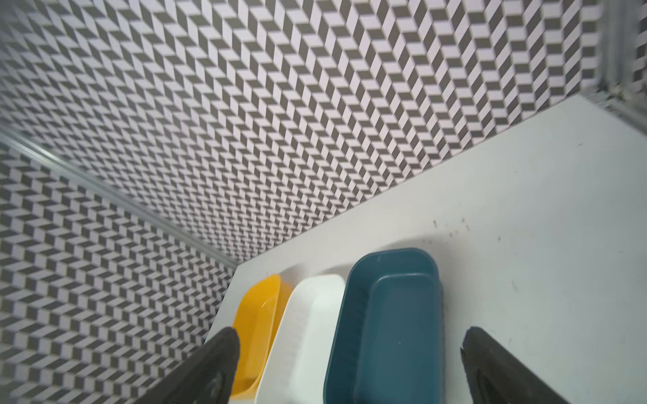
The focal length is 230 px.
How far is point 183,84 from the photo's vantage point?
48.2 centimetres

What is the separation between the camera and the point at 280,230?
2.567ft

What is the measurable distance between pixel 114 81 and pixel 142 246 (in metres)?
0.49

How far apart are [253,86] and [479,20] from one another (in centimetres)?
42.4

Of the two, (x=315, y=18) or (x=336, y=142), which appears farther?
(x=336, y=142)

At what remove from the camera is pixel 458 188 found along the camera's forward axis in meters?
0.47

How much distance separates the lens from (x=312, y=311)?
0.54 metres

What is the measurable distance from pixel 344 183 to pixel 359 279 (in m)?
0.26

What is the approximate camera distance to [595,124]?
0.36m

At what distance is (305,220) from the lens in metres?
0.73

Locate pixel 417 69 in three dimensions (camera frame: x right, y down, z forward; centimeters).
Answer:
(14.1, -24.3, 42.2)

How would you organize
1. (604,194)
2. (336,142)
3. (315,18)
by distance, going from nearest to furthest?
1. (604,194)
2. (315,18)
3. (336,142)

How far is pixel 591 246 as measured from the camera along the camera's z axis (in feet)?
0.91

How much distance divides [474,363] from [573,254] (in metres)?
0.32

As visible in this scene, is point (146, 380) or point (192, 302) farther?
point (192, 302)

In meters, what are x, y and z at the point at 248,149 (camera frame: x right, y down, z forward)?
(-0.239, -0.142, 0.579)

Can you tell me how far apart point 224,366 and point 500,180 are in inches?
19.05

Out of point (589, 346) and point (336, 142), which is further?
point (336, 142)

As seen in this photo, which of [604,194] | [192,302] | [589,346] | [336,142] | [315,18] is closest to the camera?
[589,346]

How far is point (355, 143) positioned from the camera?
534 millimetres

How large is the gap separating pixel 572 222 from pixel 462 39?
1.051 feet

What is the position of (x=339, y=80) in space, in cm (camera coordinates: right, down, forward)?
(-0.4, -23.8, 44.7)

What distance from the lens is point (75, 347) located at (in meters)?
0.57
